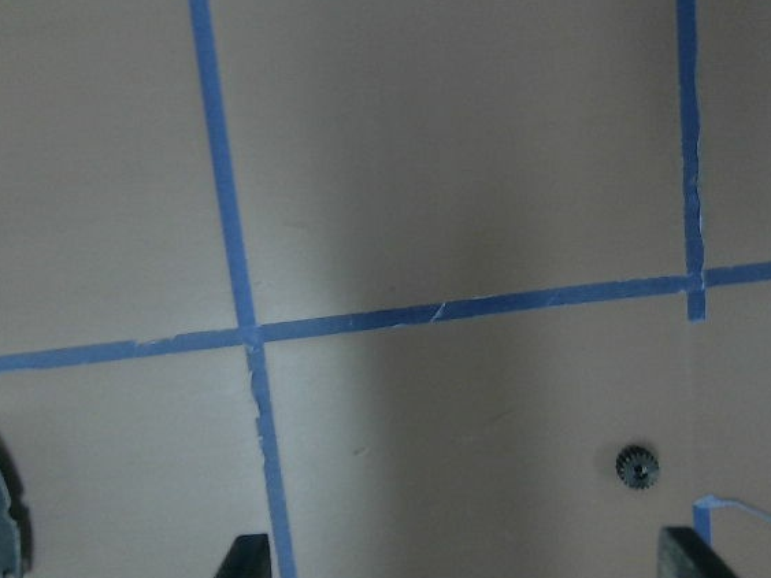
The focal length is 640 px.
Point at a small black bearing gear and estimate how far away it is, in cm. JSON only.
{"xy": [636, 463], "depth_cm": 35.7}
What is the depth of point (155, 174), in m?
0.33
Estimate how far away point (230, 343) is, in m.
0.35
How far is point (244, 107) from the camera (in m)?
0.33
